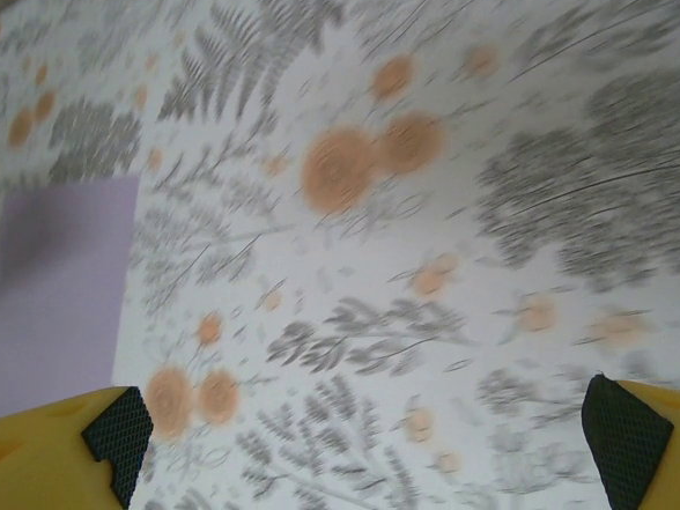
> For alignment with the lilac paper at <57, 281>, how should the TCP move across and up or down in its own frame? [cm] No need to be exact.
Left by 24 cm, then down by 11 cm
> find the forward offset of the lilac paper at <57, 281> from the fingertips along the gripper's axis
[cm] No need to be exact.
23 cm
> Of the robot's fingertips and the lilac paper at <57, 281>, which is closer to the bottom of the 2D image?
The robot's fingertips
